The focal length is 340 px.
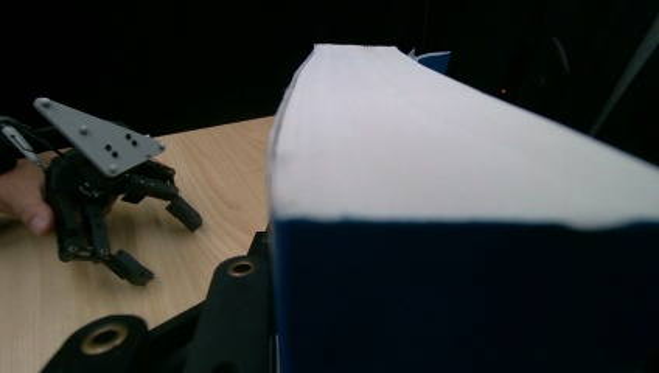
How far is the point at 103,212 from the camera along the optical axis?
1.010 feet

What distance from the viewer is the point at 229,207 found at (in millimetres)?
420

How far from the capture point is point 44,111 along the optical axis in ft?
0.786

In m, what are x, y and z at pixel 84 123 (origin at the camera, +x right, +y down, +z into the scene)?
(-0.188, -0.048, 0.258)

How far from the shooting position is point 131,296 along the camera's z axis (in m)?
0.309

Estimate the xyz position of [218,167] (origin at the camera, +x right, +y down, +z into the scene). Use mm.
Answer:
(-159, -28, 486)

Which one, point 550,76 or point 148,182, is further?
point 550,76

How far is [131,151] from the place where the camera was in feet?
0.926

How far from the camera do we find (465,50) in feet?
4.822

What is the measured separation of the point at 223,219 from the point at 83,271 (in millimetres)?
142

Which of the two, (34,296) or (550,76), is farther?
(550,76)

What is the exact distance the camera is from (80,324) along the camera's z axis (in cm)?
28.1

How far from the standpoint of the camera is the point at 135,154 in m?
0.284

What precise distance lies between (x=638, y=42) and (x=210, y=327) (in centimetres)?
221.6

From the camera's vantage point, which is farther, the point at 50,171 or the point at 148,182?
the point at 148,182

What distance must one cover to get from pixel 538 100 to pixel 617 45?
1.939ft

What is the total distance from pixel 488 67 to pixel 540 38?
21.9cm

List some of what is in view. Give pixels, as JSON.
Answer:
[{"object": "book", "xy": [467, 296]}]
